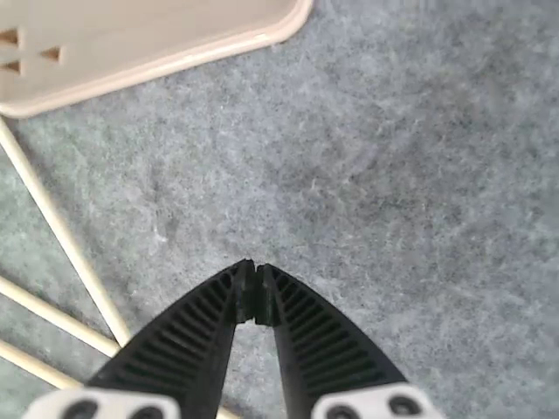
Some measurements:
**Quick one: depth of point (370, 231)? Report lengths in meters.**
That's 0.141 meters.

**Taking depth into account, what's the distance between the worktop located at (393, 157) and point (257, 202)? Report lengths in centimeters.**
That's roughly 5.2 centimeters.

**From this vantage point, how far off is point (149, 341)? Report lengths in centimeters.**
The camera is 9.0 centimeters from point (149, 341).

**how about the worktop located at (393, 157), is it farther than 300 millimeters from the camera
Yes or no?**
No.

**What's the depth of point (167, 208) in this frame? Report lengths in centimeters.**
About 15.7 centimeters.

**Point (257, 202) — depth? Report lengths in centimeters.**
Estimated at 14.9 centimeters.

